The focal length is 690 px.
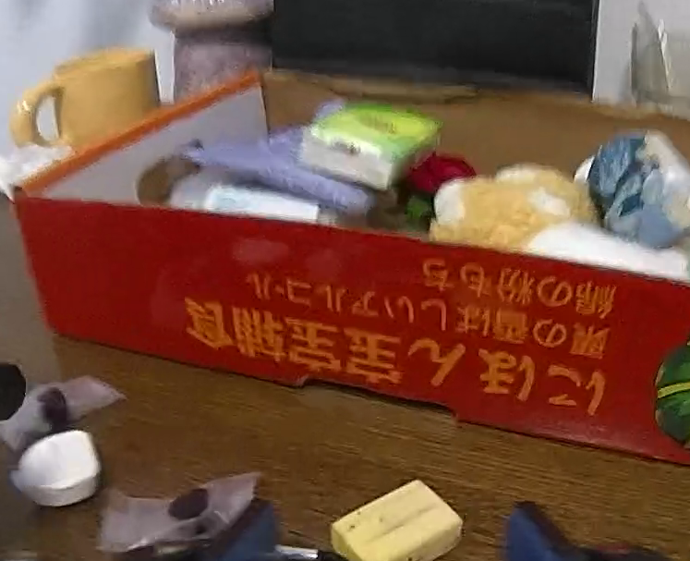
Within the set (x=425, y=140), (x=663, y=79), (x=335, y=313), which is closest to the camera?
(x=335, y=313)

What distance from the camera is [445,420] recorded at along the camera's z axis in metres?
0.236

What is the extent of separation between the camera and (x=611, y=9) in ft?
1.741

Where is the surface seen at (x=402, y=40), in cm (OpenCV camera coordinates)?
(4.1, -18.5, 50.5)

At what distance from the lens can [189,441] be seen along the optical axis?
9.14 inches

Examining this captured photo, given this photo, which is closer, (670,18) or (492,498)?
(492,498)

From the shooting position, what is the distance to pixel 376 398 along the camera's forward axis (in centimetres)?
24.9

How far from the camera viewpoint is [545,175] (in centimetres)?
30.5

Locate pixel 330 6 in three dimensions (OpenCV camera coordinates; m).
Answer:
(-0.014, -0.217, 0.515)

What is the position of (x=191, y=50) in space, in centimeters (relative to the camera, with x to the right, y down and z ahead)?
(-14.0, -21.0, 59.0)

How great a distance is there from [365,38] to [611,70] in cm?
21.8

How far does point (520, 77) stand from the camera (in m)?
0.478

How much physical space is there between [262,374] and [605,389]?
0.413 feet

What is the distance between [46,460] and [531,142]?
0.317 m

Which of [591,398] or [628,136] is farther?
[628,136]

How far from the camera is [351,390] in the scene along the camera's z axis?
0.835ft

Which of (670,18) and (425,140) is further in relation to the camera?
(670,18)

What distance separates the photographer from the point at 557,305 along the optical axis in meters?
0.197

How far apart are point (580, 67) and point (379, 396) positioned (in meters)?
0.321

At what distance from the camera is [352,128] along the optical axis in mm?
319

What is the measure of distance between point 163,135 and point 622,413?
27.0cm

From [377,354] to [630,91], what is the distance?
44.0 cm

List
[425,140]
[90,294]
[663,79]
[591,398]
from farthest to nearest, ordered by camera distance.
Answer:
1. [663,79]
2. [425,140]
3. [90,294]
4. [591,398]
